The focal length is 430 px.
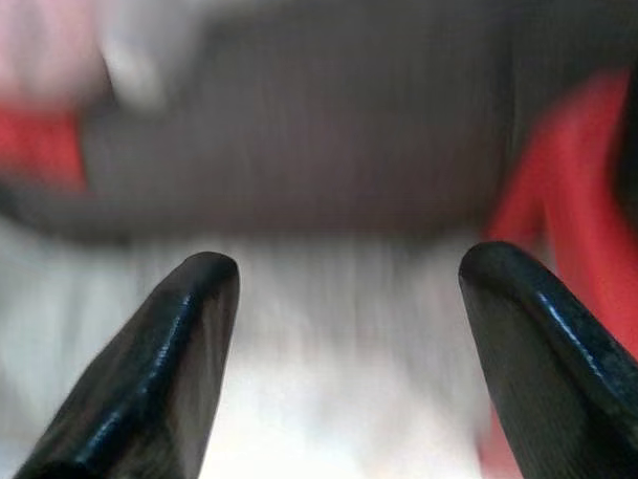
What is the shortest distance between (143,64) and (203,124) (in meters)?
0.086

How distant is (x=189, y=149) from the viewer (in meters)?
0.516

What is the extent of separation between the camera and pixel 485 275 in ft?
0.296

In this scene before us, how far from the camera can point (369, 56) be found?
0.444m

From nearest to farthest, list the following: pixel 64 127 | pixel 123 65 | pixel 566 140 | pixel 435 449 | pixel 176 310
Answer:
pixel 176 310 < pixel 566 140 < pixel 123 65 < pixel 64 127 < pixel 435 449

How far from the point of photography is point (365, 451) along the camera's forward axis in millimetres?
631

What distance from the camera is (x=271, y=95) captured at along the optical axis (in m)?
0.466

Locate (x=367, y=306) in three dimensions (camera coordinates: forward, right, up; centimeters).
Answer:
(74.2, 8.4, -11.8)

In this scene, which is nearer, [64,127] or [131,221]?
[64,127]

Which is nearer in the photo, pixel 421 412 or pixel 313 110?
pixel 313 110

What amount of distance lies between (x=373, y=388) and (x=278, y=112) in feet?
1.463

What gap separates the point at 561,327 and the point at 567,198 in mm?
319

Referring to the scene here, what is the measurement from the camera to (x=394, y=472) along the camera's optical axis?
2.002 ft

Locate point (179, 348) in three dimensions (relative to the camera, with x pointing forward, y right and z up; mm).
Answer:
(63, -21, -16)

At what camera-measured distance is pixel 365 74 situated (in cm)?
44.5

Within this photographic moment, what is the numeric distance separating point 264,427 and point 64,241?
62.8 cm

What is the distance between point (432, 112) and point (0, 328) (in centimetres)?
96.0

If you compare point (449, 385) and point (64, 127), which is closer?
point (64, 127)

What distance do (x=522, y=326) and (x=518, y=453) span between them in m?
0.023

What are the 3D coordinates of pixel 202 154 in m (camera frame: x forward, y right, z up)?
(0.519, -0.142, 0.103)

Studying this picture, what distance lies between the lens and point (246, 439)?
673 mm

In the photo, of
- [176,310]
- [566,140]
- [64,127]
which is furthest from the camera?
[64,127]

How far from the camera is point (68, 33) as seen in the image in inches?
16.88
